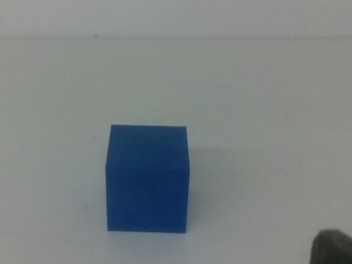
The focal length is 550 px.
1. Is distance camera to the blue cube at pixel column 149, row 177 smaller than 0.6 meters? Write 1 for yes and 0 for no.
1
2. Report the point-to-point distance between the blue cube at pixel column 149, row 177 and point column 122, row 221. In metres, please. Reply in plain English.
I'd say 0.041 meters.
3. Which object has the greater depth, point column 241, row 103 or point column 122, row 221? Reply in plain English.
Point column 241, row 103 is farther.
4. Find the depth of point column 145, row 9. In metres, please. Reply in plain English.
0.613 meters from the camera.
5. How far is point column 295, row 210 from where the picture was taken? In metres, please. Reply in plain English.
It's roughly 0.378 meters from the lens.
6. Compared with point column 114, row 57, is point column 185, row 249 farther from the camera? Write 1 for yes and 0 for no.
0
